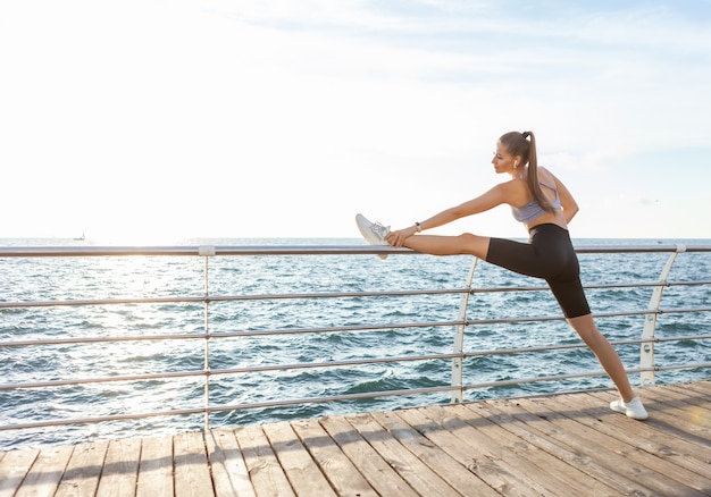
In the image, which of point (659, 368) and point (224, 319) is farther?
point (224, 319)

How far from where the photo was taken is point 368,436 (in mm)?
3152

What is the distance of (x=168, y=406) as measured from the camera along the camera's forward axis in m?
10.1

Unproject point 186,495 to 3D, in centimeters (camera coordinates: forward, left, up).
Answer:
(247, 69, -101)

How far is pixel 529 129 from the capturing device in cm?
341

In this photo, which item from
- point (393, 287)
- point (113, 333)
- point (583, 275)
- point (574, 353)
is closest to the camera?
point (574, 353)

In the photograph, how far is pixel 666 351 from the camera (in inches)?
525

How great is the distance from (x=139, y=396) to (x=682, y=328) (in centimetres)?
1418

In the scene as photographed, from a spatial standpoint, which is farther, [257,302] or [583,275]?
[583,275]

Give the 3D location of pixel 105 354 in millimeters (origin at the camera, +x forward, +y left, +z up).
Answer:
(15055, 6220, -2638)

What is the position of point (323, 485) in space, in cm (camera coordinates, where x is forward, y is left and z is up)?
(254, 14, -99)

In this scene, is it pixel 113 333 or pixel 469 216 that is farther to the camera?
pixel 113 333

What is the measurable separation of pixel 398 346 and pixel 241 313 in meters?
8.61

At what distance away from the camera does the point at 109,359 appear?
14.5 meters

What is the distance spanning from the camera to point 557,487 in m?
2.56

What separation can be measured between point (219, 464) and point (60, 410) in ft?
29.1

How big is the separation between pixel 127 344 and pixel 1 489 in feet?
50.4

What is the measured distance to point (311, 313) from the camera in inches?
766

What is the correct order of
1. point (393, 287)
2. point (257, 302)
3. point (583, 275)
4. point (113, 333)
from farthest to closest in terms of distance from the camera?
1. point (583, 275)
2. point (393, 287)
3. point (257, 302)
4. point (113, 333)

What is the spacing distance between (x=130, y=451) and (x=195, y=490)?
0.63 meters

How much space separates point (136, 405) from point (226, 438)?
8.25m

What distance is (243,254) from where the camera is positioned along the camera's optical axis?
313 centimetres

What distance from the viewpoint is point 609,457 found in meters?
2.90
